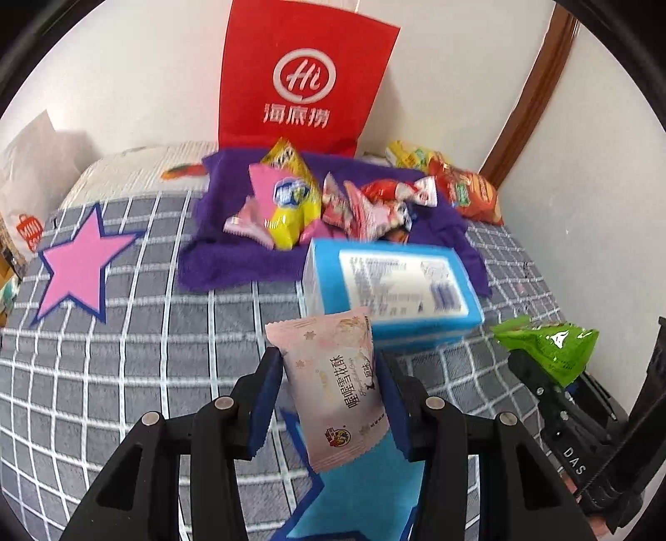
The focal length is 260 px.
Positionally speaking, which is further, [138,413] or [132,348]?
[132,348]

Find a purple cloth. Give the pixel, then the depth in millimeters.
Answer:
(233, 266), 216 millimeters

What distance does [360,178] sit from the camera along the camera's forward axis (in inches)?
14.75

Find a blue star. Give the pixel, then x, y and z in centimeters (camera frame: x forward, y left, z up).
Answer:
[354,500], at (14.0, -1.9, -15.5)

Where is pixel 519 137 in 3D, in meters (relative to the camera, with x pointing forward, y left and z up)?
(0.461, -0.525, 0.418)

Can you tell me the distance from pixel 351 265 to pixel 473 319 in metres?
0.122

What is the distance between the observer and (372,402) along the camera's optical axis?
4.27 inches

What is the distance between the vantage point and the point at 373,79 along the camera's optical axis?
272mm

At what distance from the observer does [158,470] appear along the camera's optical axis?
0.146 feet

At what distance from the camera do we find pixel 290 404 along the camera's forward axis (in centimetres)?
18.3

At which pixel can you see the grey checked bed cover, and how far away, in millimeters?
(125, 375), 152 millimeters

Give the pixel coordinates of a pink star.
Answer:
(79, 266)

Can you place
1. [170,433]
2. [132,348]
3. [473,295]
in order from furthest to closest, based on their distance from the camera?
[473,295] → [132,348] → [170,433]

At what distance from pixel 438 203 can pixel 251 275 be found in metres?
0.302

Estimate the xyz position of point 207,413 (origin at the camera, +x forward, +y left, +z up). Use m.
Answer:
(0.068, 0.038, -0.039)

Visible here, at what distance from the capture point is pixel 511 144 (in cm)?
48.9

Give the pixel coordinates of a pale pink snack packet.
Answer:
[341, 391]

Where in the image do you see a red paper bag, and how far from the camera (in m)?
[300, 79], 0.258 m

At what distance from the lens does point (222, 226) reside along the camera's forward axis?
0.769 feet

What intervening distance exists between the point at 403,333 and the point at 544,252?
60.8 cm

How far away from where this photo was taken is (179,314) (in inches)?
7.78

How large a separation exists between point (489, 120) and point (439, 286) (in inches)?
23.82
